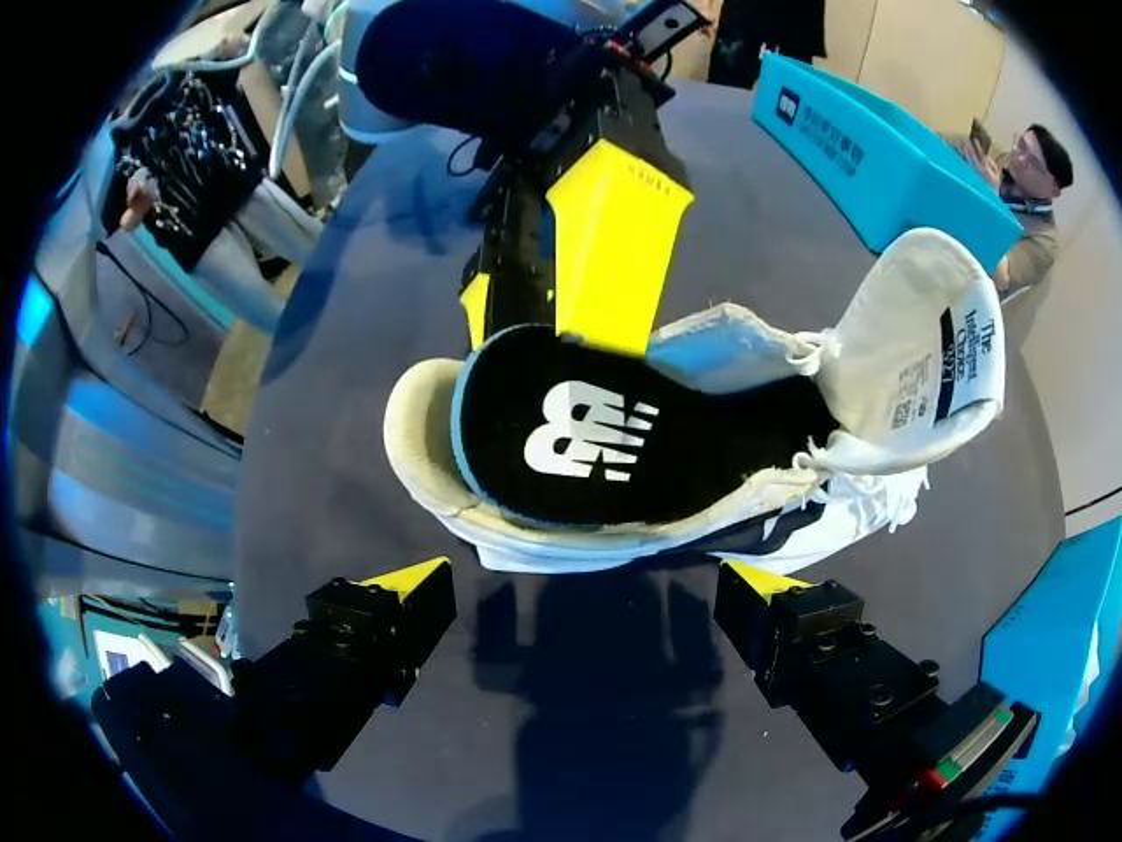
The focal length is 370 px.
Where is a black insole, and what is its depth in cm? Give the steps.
Pixel: (633, 448)
Edge pixels: (624, 521), (654, 370)
Apparent size = √((654 - 624)² + (521 - 370)²) = 154 px
Actual size ≈ 5.5 cm
Distance from the camera = focal length · actual size / apparent size = 370 · 5.5 / 154 = 13.2 cm
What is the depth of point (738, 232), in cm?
28.2
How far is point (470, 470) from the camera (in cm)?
10.4
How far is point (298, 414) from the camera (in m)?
0.235
